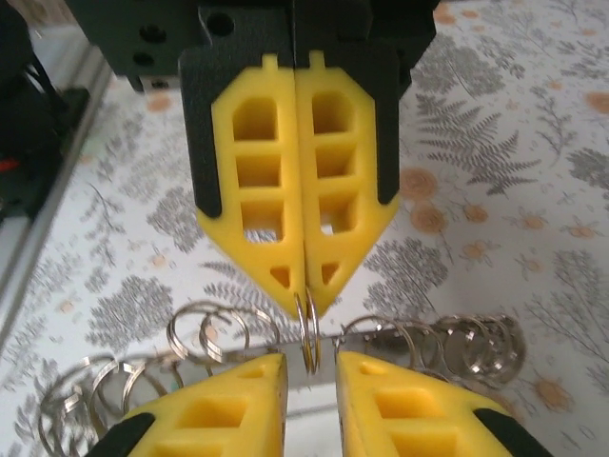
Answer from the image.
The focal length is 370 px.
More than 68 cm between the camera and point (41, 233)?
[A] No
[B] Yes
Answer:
[A]
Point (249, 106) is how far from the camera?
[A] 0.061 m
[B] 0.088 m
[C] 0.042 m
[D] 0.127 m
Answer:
[B]
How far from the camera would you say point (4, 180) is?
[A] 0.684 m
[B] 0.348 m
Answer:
[B]
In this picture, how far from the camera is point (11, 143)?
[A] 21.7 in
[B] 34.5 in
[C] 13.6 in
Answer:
[C]
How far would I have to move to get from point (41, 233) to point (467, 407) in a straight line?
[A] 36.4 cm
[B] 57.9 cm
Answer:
[A]
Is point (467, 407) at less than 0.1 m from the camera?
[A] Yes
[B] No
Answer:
[A]
